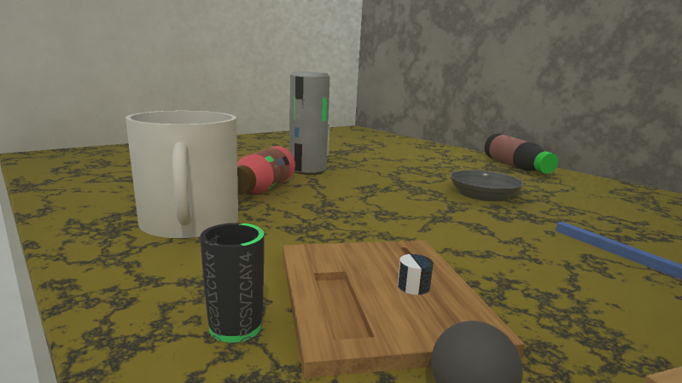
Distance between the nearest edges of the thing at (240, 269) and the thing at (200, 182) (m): 0.086
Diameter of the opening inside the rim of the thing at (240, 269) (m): 0.028
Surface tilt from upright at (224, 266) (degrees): 1
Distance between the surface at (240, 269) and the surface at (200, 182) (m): 0.159
